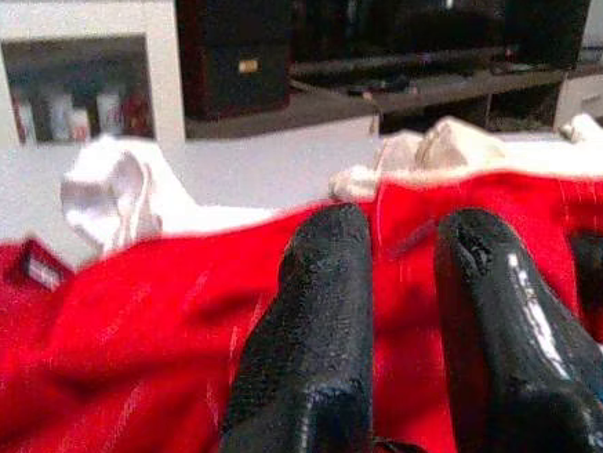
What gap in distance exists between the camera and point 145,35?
1.082 meters

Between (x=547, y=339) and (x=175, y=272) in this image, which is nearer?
(x=547, y=339)

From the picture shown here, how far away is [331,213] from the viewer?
9.4 centimetres

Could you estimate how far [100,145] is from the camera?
1.239ft

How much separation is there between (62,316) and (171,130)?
103.1 cm

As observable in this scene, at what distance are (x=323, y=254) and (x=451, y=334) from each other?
0.070ft

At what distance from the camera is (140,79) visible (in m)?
1.128

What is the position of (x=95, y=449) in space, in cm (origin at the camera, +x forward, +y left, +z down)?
(15.1, 5.2, 5.6)

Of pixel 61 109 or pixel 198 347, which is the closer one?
pixel 198 347

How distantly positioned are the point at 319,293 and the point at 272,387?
0.013m

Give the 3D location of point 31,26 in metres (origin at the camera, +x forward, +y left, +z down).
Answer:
(0.971, 0.453, -0.337)

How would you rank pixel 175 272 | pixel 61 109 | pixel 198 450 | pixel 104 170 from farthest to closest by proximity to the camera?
pixel 61 109, pixel 104 170, pixel 175 272, pixel 198 450

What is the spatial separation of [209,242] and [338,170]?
41.8cm

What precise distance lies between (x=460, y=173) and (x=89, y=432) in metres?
0.405

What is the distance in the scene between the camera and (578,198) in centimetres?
28.5

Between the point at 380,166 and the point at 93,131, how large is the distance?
2.444ft

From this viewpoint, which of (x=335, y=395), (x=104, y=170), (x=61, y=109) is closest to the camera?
(x=335, y=395)

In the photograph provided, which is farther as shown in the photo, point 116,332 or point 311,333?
point 116,332

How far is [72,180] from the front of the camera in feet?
1.200

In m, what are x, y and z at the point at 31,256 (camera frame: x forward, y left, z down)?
(0.357, 0.162, 0.017)

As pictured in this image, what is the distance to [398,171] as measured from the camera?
0.566 meters

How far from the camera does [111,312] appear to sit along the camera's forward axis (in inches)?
7.73

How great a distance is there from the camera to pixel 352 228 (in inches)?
3.41
